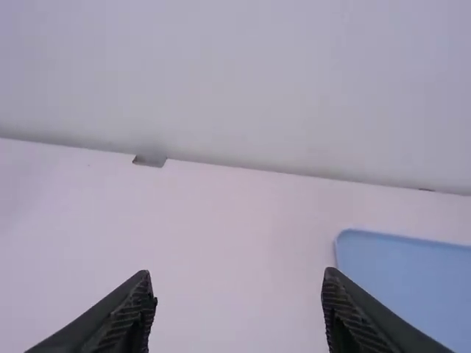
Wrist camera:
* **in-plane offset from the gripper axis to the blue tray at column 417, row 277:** right: 10 inches, down: 9 inches
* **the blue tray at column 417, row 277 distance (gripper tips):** 17 inches
